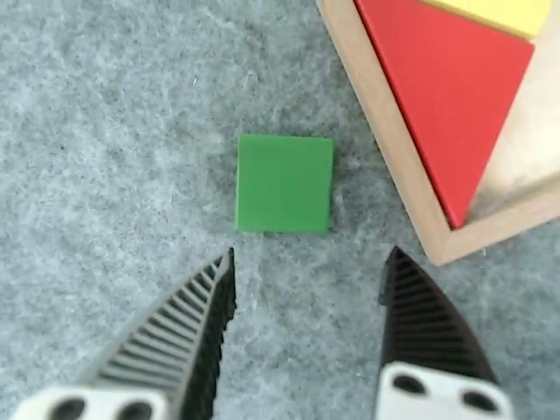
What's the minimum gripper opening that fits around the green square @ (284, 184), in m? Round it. 0.03 m.
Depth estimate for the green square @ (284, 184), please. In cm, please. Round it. 13 cm.
